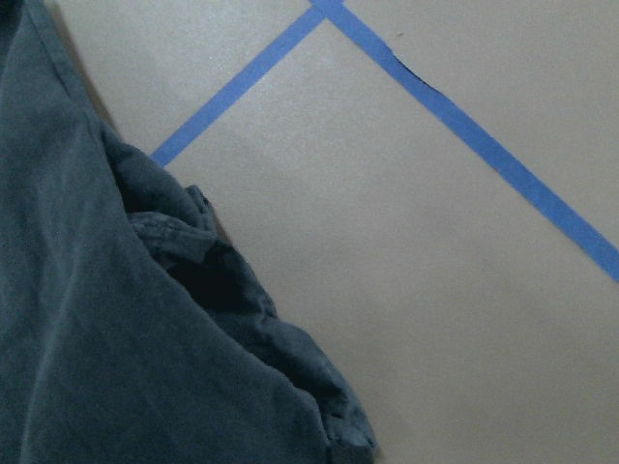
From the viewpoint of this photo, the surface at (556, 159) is 187 mm away.
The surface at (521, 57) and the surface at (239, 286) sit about 159 mm from each other.
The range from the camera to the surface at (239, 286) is 189 mm.
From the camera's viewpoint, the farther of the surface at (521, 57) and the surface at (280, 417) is the surface at (521, 57).
